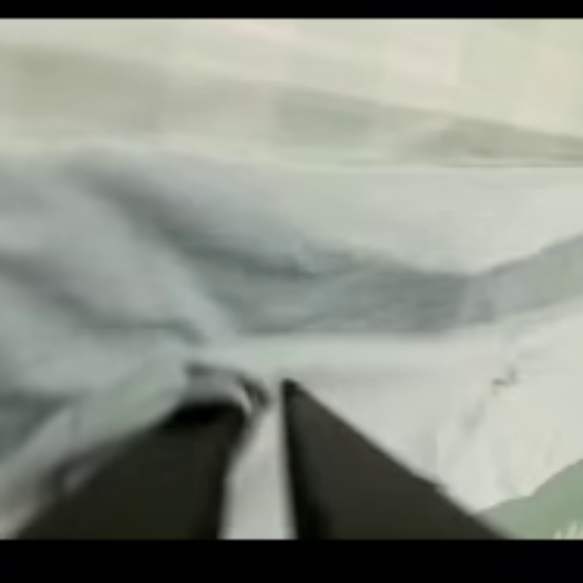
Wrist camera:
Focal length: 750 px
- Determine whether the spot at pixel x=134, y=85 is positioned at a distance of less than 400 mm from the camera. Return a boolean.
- True
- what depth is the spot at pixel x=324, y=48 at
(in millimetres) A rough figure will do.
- 230 mm from the camera.
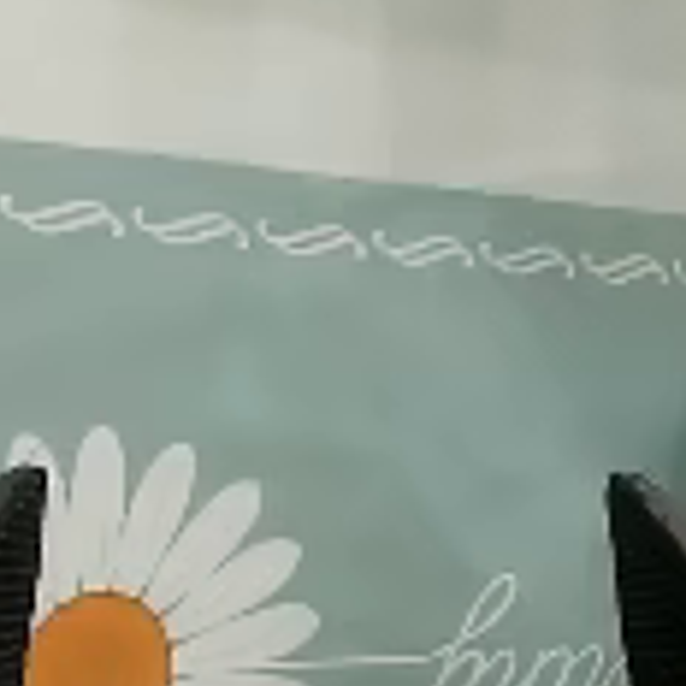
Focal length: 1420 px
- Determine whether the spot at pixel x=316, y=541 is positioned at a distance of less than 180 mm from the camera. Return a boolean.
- False
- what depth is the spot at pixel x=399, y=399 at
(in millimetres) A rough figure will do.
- 392 mm from the camera.
